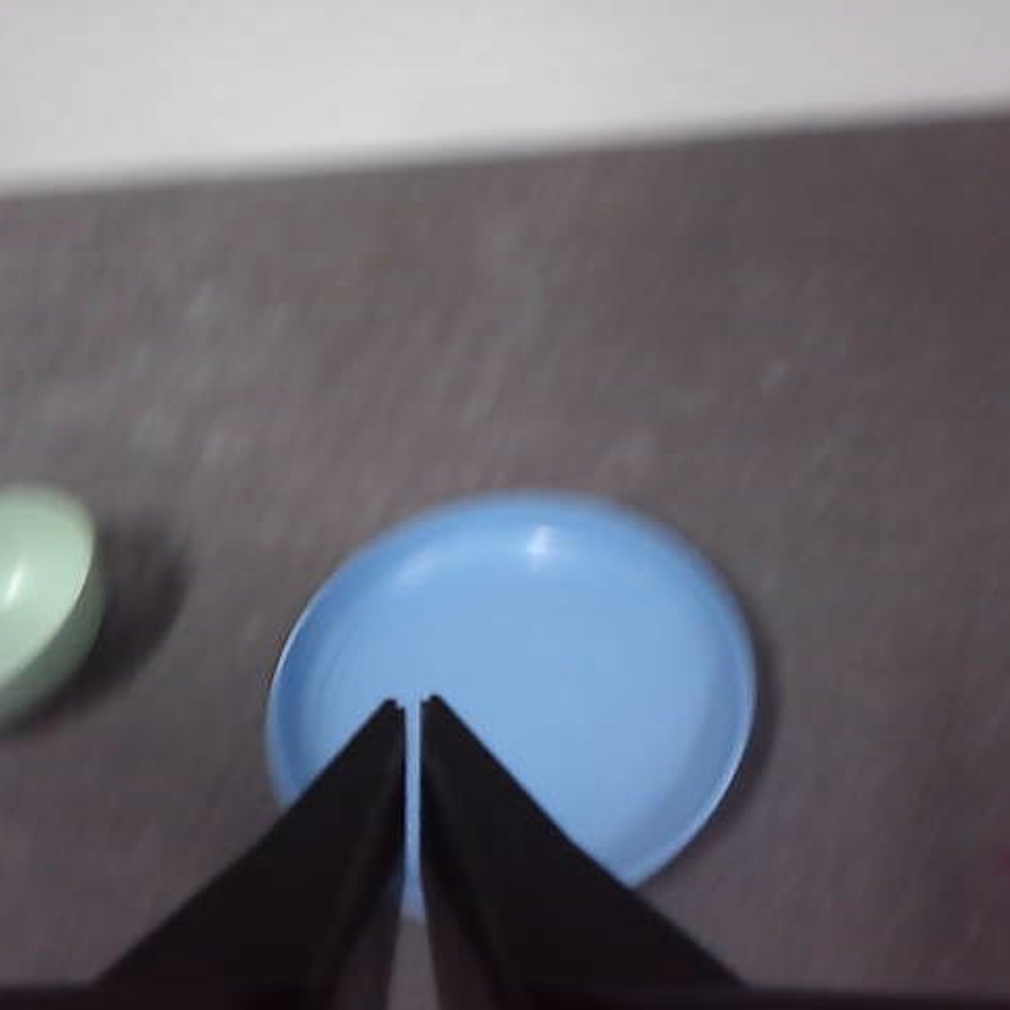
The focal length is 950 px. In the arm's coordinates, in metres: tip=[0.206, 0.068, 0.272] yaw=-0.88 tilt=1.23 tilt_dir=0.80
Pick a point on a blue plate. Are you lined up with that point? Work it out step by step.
Blue plate: at (518, 682)
Where the gripper would land if lowered straight down: below the picture
Error right in the picture ≈ -0.021 m
Error up in the picture ≈ 0.186 m
Picture right, in the arm's axes = (cos(yaw), sin(yaw)) = (cos(-0.88), sin(-0.88)) = (0.637, -0.771)
Picture up, in the arm's axes = (-sin(yaw), cos(yaw)) = (0.771, 0.637)
Move = error right × picture right + error up × picture up = -0.021 × (0.637, -0.771) + 0.186 × (0.771, 0.637) = (0.130, 0.135) m
New position = tip + move = (0.206, 0.068) + (0.130, 0.135) = (0.336, 0.203) m
Length of the move = √(0.130² + 0.135²) = 0.187 m
Lined up (within 0.02 m)? 0.187 ≥ 0.02, so no
